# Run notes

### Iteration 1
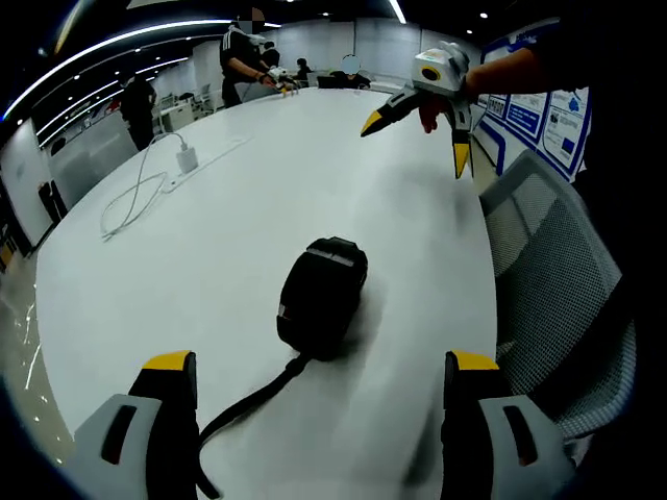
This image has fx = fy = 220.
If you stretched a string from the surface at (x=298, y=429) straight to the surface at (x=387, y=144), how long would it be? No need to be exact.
588 millimetres
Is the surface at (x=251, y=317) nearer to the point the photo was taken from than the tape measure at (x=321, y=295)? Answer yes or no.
No

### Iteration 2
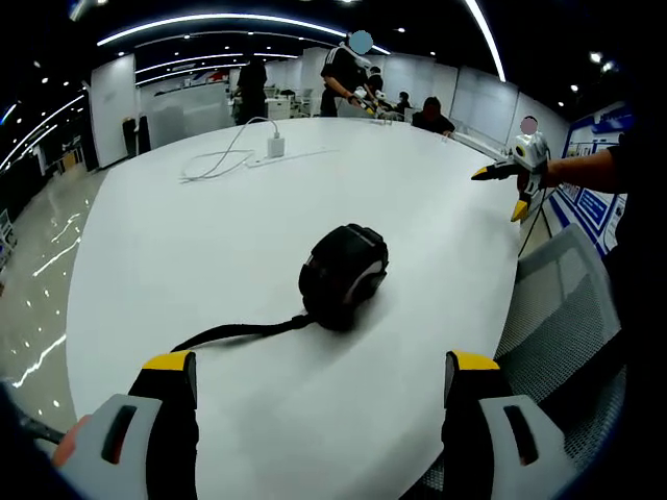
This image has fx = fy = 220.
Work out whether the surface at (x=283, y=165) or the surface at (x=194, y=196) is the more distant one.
The surface at (x=283, y=165)
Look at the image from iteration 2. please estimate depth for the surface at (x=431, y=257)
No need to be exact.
302 millimetres
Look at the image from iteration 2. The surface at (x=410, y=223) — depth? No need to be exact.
364 millimetres
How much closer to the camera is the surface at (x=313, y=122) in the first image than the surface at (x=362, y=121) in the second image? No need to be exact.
646 millimetres
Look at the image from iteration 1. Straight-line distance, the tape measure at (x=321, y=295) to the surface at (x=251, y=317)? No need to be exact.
107 millimetres
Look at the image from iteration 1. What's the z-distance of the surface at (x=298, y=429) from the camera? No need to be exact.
130 millimetres
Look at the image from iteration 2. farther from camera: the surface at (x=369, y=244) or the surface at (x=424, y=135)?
The surface at (x=424, y=135)
